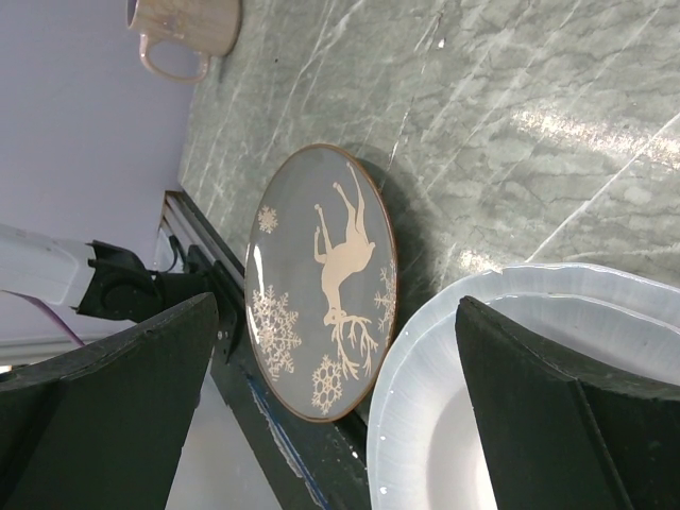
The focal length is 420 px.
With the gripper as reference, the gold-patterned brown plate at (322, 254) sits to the left.
